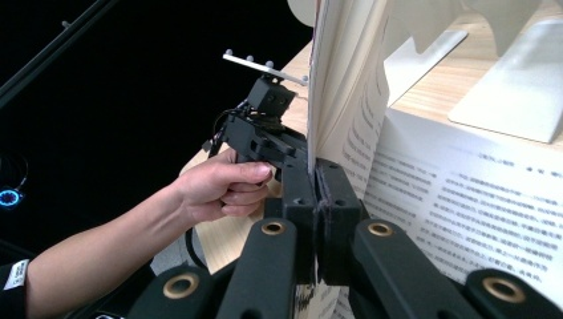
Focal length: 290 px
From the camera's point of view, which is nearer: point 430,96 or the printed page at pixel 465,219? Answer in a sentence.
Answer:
The nearer to the camera, of point 430,96 and the printed page at pixel 465,219, is the printed page at pixel 465,219.
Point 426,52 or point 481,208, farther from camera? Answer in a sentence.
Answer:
Of point 426,52 and point 481,208, the more distant from the viewpoint is point 426,52.
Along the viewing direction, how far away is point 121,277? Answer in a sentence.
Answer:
In this image, the depth of point 121,277 is roughly 34.7 centimeters.
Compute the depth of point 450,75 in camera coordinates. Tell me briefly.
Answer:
The picture puts point 450,75 at a depth of 30.5 centimeters.
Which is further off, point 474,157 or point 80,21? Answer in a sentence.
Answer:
Seen from the camera, of point 474,157 and point 80,21 the further one is point 80,21.
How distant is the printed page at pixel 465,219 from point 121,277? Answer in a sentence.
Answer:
Taking depth into account, point 121,277 and the printed page at pixel 465,219 are 36.8 centimeters apart.
